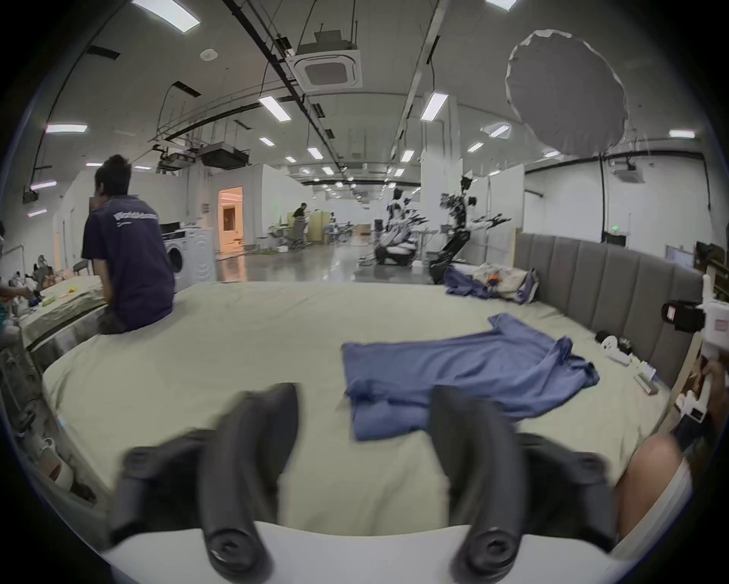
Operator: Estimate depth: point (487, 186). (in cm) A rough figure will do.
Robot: 297
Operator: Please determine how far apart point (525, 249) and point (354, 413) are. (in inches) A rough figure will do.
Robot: 48
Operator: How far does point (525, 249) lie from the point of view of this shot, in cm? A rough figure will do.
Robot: 98
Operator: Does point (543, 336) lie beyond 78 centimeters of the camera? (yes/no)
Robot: no
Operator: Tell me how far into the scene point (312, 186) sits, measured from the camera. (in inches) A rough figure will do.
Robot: 277
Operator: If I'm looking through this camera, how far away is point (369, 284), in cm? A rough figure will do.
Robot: 113
